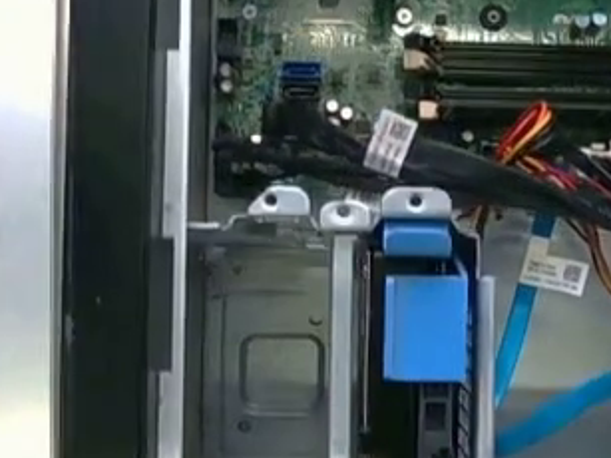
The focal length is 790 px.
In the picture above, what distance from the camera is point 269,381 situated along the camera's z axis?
35.0 cm

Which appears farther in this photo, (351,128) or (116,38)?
(351,128)

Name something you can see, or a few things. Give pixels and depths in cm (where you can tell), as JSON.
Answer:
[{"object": "disk", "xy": [424, 327], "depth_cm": 19.6}, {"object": "light-blue flat cable", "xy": [598, 385]}]

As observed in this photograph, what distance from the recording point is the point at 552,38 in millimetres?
337

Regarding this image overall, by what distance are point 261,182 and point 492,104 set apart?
0.101 m

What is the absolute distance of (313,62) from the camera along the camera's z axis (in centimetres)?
33.4

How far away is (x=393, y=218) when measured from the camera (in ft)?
0.643

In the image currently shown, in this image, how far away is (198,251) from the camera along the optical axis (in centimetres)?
34.3

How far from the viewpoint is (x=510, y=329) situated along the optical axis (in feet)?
0.959

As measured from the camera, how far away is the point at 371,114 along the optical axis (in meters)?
0.339

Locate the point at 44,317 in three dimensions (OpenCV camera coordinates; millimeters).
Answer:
(-117, 40, 364)

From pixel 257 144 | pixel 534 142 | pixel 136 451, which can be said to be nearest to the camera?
pixel 136 451

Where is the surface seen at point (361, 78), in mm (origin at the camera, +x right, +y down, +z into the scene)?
(24, -64, 340)

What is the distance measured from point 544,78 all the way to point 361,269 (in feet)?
0.553

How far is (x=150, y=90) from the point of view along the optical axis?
0.187 metres

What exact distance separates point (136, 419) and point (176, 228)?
45 millimetres

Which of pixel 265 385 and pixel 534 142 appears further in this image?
pixel 265 385
